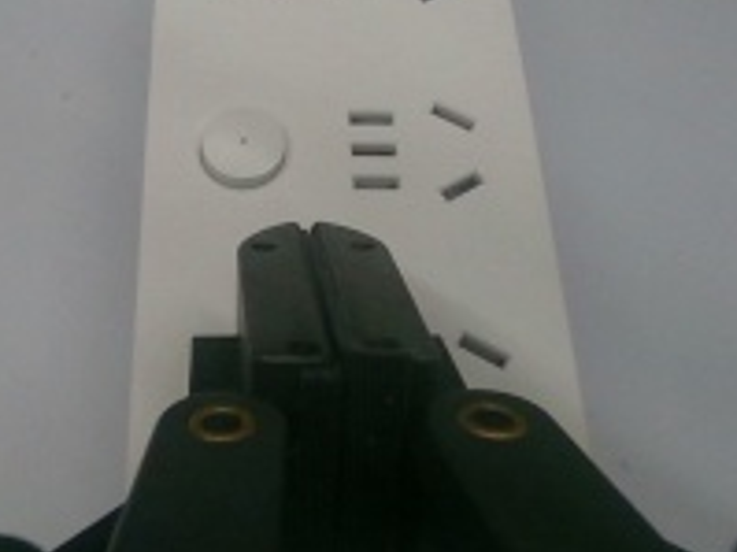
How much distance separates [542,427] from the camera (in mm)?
76

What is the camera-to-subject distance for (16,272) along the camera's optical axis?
15.2 cm

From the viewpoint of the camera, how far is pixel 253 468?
0.067 metres

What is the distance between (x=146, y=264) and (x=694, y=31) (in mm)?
155

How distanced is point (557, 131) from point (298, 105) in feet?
0.235

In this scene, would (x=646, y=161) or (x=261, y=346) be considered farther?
(x=646, y=161)

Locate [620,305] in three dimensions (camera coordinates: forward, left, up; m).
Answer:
(0.175, -0.049, -0.006)

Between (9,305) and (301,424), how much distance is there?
0.315ft

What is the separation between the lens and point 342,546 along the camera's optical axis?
0.264ft

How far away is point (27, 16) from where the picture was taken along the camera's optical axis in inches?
6.89

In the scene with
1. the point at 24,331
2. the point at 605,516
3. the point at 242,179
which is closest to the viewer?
the point at 605,516

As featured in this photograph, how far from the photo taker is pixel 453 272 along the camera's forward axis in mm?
125

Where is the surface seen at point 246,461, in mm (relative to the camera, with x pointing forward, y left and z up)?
(67, 10, -16)

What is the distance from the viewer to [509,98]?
0.479 ft

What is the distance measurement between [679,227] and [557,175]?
0.027 m

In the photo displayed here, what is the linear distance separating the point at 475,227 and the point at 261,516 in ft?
0.246

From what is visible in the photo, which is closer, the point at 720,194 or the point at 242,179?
the point at 242,179

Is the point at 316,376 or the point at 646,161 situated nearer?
the point at 316,376

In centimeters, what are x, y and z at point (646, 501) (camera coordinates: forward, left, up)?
(16.0, -4.9, -4.1)

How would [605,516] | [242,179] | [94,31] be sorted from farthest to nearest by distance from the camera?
[94,31]
[242,179]
[605,516]

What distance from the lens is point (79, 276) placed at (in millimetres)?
154

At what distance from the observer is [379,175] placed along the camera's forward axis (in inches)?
5.13
